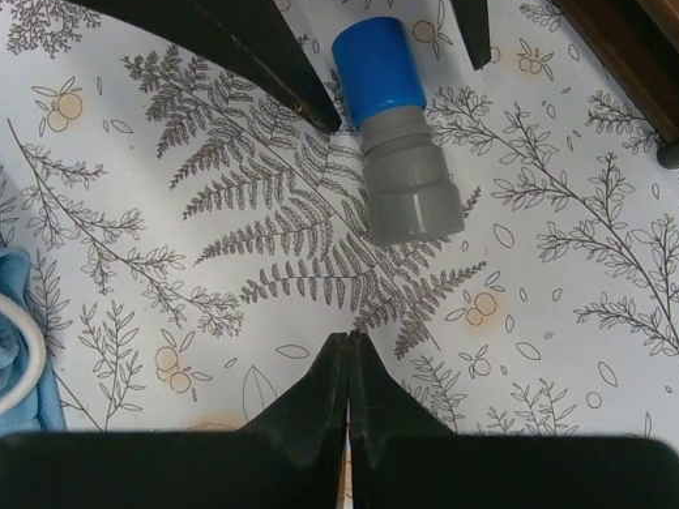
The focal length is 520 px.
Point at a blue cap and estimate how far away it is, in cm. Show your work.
Position in the image: (372, 54)
Edge pixels: (361, 22), (388, 109)
Apparent size = √((388 - 361)² + (109 - 22)²) = 91 px
Real size ≈ 3.0 cm
Distance from the camera = focal length × real size / apparent size = 520 × 3.0 / 91 = 17.1 cm
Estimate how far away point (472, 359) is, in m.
0.20
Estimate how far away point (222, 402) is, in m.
0.20
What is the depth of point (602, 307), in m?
0.20
